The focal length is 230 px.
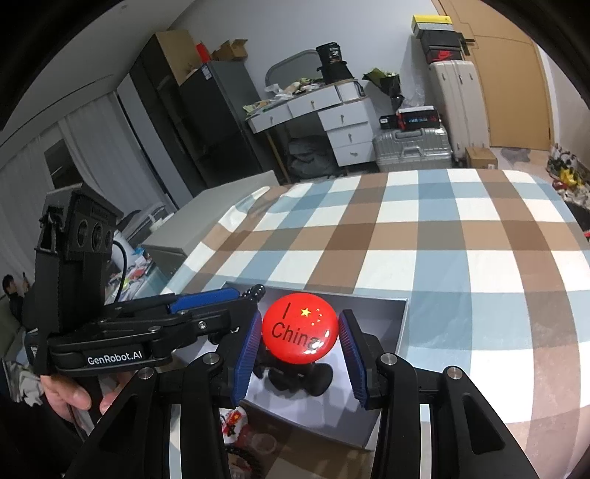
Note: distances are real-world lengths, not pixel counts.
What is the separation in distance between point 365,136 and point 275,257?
1.413 meters

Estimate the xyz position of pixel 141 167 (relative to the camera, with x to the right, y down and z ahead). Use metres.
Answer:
(-2.305, -1.279, 2.519)

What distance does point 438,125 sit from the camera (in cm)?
93.9

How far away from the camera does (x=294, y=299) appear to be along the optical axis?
129mm

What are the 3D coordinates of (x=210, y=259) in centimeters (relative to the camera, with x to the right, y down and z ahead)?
(-18.6, 0.7, 43.9)

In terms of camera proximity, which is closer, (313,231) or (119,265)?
(313,231)

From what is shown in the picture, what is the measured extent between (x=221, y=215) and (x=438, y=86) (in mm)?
1486

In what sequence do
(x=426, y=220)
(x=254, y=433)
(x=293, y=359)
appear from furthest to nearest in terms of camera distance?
(x=426, y=220)
(x=254, y=433)
(x=293, y=359)

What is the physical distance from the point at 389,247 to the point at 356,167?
5.025 feet

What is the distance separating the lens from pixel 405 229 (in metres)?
0.284

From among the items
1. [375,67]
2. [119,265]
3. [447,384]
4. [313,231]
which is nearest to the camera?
[447,384]

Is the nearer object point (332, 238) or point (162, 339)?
point (162, 339)

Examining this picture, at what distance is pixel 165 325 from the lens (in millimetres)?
102

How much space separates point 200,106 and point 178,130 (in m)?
0.602

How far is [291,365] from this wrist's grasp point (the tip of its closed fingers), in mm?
50

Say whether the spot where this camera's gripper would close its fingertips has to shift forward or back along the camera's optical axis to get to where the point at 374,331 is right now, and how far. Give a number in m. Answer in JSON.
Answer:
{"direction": "forward", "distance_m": 0.043}

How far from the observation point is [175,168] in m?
2.405

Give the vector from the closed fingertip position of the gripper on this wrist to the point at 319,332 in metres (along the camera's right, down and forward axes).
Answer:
(0.008, 0.003, -0.015)

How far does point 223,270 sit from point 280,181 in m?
1.828

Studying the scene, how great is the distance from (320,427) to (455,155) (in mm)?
1585

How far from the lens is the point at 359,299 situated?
6.04 inches

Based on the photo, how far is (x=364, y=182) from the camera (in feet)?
1.454

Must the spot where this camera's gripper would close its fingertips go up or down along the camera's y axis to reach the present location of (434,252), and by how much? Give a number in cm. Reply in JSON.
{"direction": "up", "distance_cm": 4.0}

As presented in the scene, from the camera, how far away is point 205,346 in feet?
0.689

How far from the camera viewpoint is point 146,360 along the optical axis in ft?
0.265

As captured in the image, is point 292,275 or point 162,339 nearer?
point 162,339

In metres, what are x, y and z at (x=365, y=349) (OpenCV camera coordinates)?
(0.026, 0.037, 0.083)
